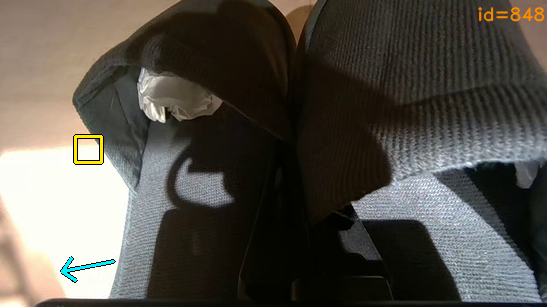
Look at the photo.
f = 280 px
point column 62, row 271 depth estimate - 16.5 inches.
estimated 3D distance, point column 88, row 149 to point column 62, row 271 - 7.8 inches.
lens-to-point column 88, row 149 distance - 15.1 inches.
